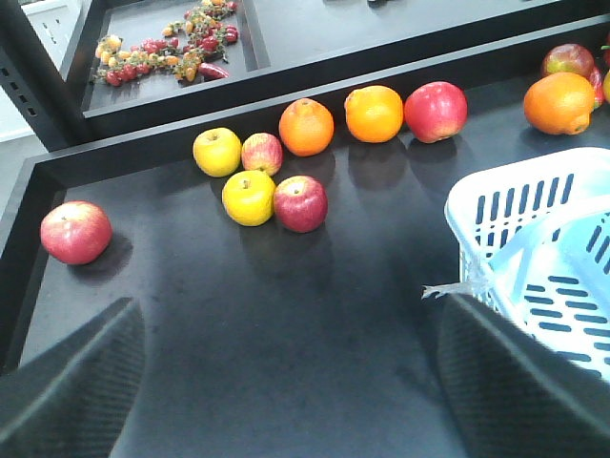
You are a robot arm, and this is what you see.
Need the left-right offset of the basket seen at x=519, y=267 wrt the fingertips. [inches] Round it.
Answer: Right 8 in.
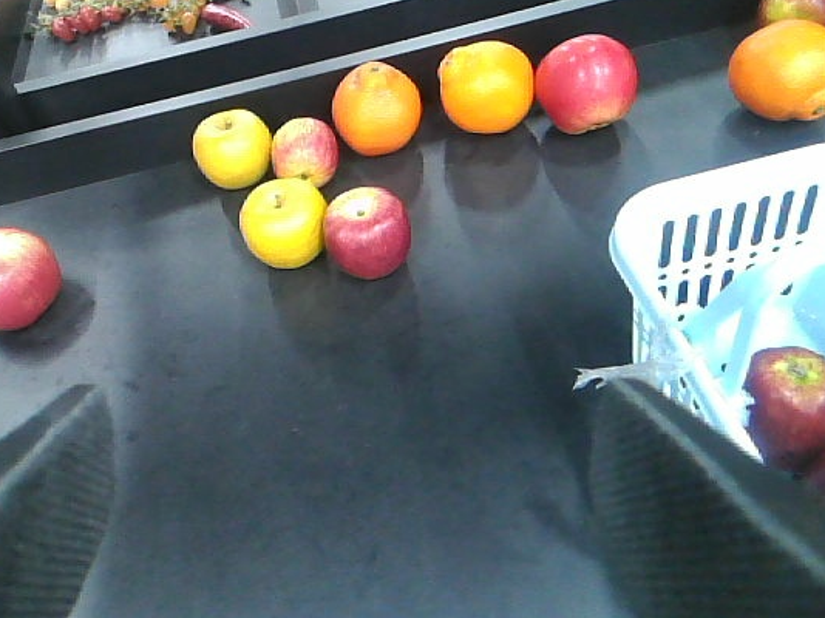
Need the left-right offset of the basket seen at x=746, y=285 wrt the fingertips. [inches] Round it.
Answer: Right 7 in.
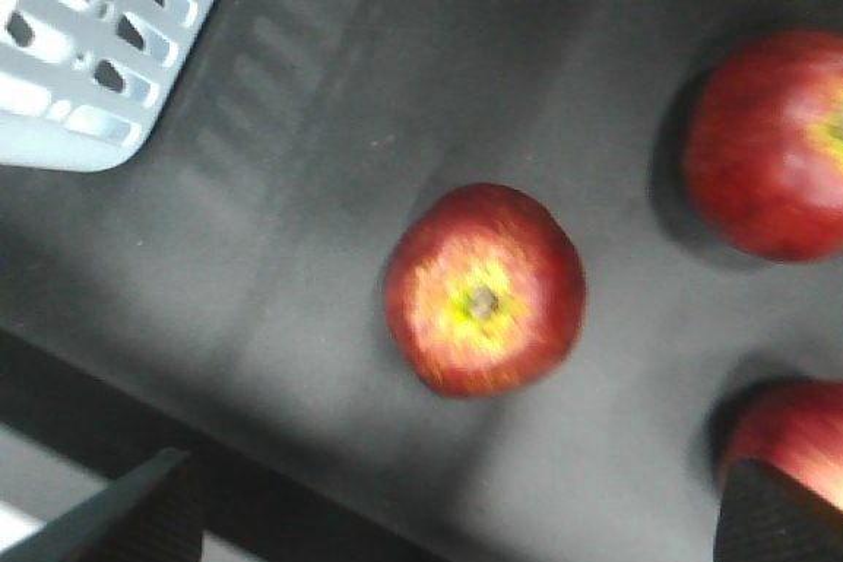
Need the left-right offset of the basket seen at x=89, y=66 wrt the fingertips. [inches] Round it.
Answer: Left 5 in.
